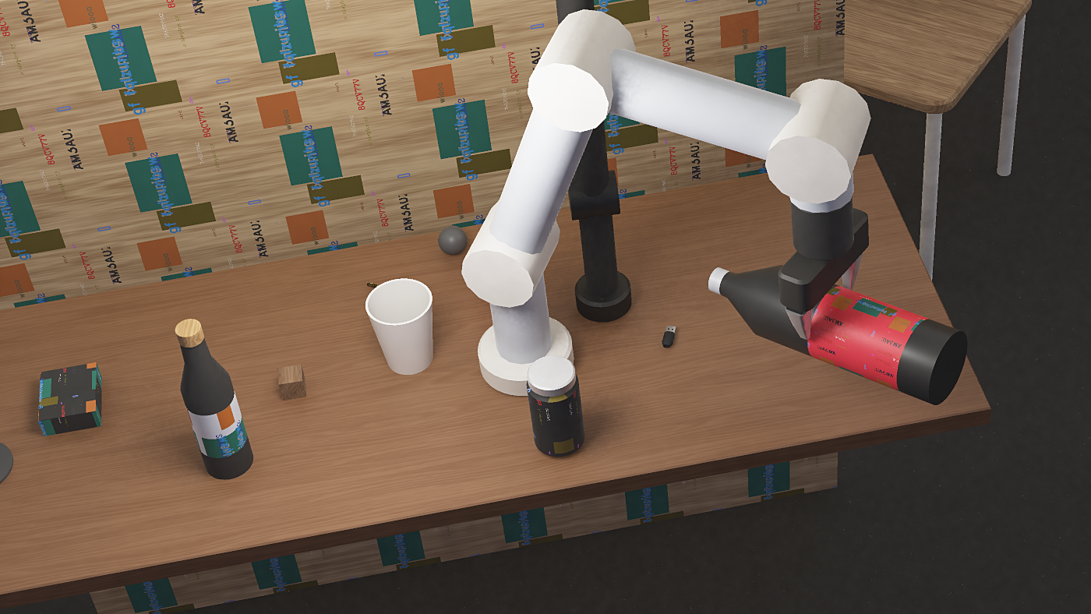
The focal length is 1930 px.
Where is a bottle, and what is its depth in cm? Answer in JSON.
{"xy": [212, 407], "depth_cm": 226.6}
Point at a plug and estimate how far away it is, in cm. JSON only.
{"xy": [669, 336], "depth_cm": 244.5}
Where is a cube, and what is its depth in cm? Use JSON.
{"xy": [291, 382], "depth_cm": 242.2}
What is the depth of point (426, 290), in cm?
241.8
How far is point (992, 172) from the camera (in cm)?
402.7
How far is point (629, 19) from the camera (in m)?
2.689
